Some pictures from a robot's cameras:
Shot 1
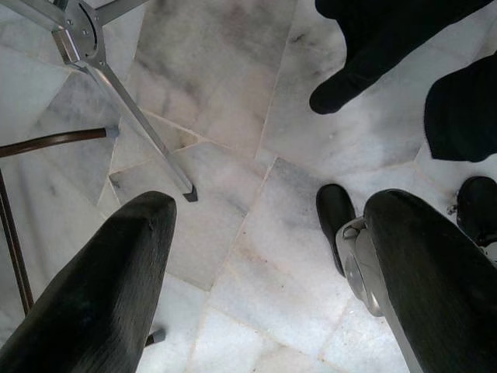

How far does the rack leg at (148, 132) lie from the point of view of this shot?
47.7 centimetres
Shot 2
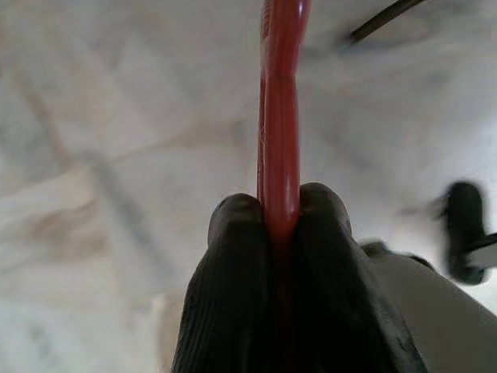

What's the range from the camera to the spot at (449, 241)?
58.9 centimetres
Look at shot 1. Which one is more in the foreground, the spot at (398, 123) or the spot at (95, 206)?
the spot at (398, 123)
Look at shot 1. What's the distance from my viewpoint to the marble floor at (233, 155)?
64.9 centimetres
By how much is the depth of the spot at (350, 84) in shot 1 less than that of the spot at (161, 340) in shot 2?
50.2 centimetres
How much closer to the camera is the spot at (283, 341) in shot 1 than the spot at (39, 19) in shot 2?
14.7 centimetres
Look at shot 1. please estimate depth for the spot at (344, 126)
61.7 centimetres
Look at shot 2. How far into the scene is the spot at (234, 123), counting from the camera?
63.7 centimetres
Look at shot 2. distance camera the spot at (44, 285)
79.9 centimetres
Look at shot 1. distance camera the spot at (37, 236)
72.0 centimetres
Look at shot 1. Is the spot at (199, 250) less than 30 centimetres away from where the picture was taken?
no
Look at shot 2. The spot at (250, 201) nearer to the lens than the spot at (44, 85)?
yes
